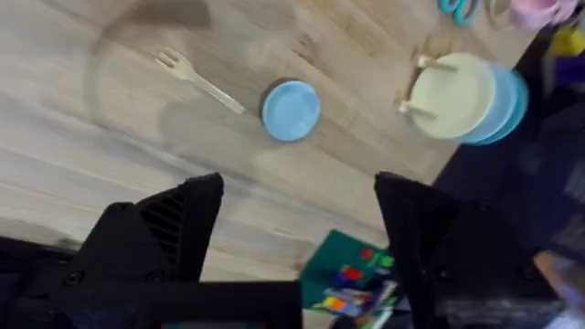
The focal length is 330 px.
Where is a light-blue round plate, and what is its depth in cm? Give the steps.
Pixel: (291, 106)
Opposite edges: (290, 80), (290, 141)
Size in pixels = 141 - 80 = 61 px
Real size ≈ 7.9 cm
Depth = focal length · real size / size in pixels = 330 · 7.9 / 61 = 42.7 cm
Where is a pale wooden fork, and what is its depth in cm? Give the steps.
Pixel: (174, 62)
Opposite edges: (158, 53), (233, 98)
Size in pixels = √((233 - 158)² + (98 - 53)²) = 87 px
Real size ≈ 9.2 cm
Depth = focal length · real size / size in pixels = 330 · 9.2 / 87 = 34.9 cm
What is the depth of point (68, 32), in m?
0.313
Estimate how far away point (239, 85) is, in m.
0.398
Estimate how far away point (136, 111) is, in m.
0.364
